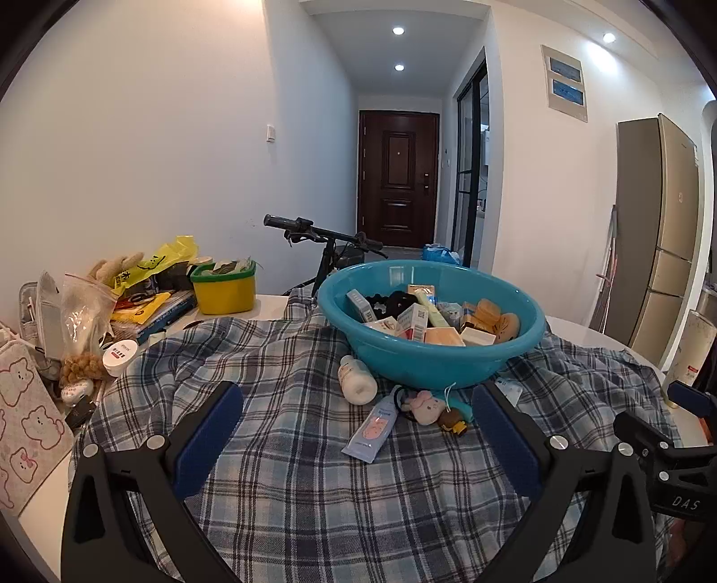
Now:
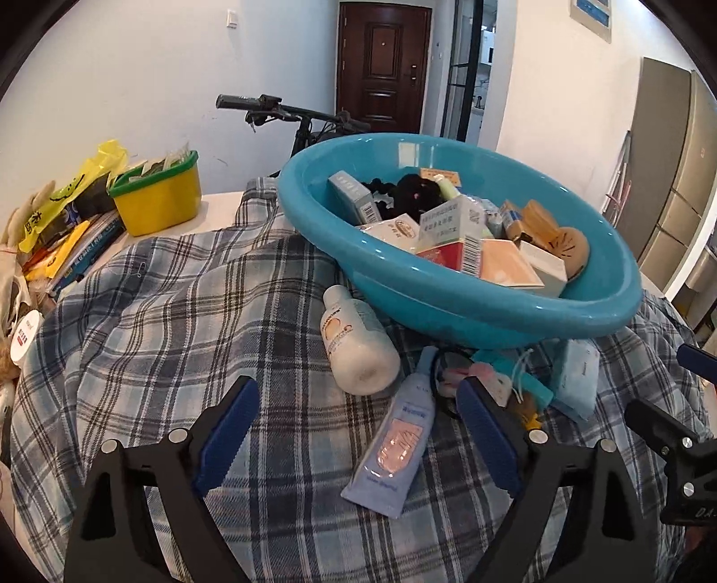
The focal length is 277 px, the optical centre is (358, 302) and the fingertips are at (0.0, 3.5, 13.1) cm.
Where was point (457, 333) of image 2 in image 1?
[410, 374]
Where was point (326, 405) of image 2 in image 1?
[338, 410]
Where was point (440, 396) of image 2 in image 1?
[402, 410]
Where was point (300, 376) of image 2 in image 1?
[325, 395]
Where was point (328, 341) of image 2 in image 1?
[341, 378]
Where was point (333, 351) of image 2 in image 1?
[343, 381]
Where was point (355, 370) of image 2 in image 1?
[354, 388]
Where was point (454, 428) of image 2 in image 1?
[409, 427]
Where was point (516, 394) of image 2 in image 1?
[446, 408]
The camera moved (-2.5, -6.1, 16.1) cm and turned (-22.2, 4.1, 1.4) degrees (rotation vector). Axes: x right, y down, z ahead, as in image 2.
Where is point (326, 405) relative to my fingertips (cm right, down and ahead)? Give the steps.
In image 1: (338, 410)
Lens distortion: small
Corrected for the turn = (338, 410) rotated by (22.2, -4.1, -1.4) degrees = (321, 299)
Disparity in y = 299 − 405 = -106 px
Pixels from centre = 299 − 302 = -3 px
Depth = (focal length × move down − pixels from centre × move ahead) / disparity = (277 × (-6.1) − (-3) × 16.1) / (-106) = (-1689.7 − (-48.3)) / (-106) = -1641.4 / (-106) = 15.5 cm
Right of the camera ≈ -1.9 cm
Down from the camera ≈ 6.1 cm
From the fingertips = (right, down, depth) − fingertips = (-1.9, 6.1, 15.5) − (0.0, 3.5, 13.1) = (-1.9, 2.6, 2.4) cm
If I closed now, would that point be between the fingertips? no
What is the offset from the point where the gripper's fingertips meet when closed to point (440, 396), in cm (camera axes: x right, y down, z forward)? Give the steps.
In image 1: (402, 410)
Lens distortion: small
Corrected for the turn = (402, 410) rotated by (22.2, -4.1, -1.4) degrees = (381, 296)
Disparity in y = 296 − 396 = -100 px
Pixels from centre = 296 − 302 = -6 px
Depth = (focal length × move down − pixels from centre × move ahead) / disparity = (277 × (-6.1) − (-6) × 16.1) / (-100) = (-1689.7 − (-96.6)) / (-100) = -1593.1 / (-100) = 15.9 cm
Right of the camera ≈ 5.1 cm
Down from the camera ≈ 5.8 cm
From the fingertips = (right, down, depth) − fingertips = (5.1, 5.8, 15.9) − (0.0, 3.5, 13.1) = (5.1, 2.3, 2.8) cm
If I closed now, would that point be between the fingertips? no
